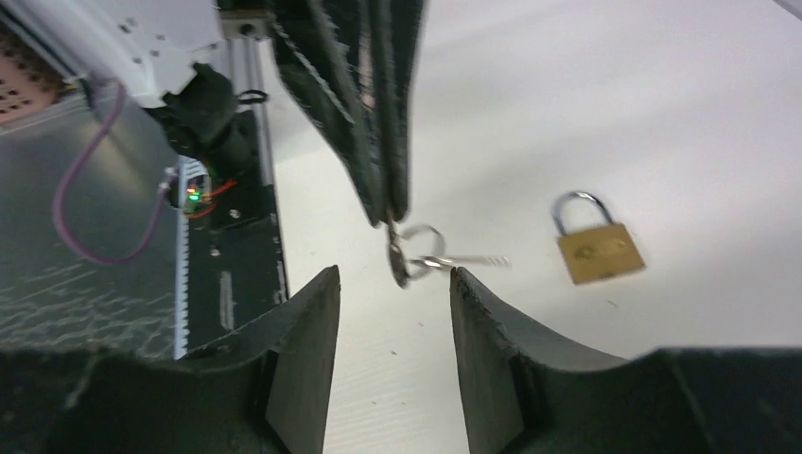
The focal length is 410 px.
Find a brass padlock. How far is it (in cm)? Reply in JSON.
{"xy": [600, 251], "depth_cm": 39.5}
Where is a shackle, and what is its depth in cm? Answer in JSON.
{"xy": [577, 194], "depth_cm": 44.6}
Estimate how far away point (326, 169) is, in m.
0.528
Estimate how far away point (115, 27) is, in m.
0.365
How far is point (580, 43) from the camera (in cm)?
56.1
